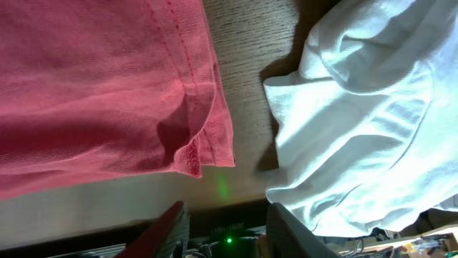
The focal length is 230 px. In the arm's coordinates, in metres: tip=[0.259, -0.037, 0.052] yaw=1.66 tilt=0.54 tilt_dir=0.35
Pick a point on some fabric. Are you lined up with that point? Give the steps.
Fabric: at (365, 106)
Where the gripper would land: (212, 117)
Gap right in the image ≈ 0.073 m
Gap up in the image ≈ 0.013 m
Image right, in the arm's axes = (cos(yaw), sin(yaw)) = (cos(1.66), sin(1.66)) = (-0.089, 0.996)
Image up, in the arm's axes = (-sin(yaw), cos(yaw)) = (-0.996, -0.089)
Move = gap right × image right + gap up × image up = 0.073 × (-0.089, 0.996) + 0.013 × (-0.996, -0.089) = (-0.019, 0.072) m
Target = tip + move = (0.259, -0.037) + (-0.019, 0.072) = (0.240, 0.035) m
Length of the move = √((-0.019)² + 0.072²) = 0.074 m
Lined up (within 0.02 m)? 0.074 ≥ 0.02, so no
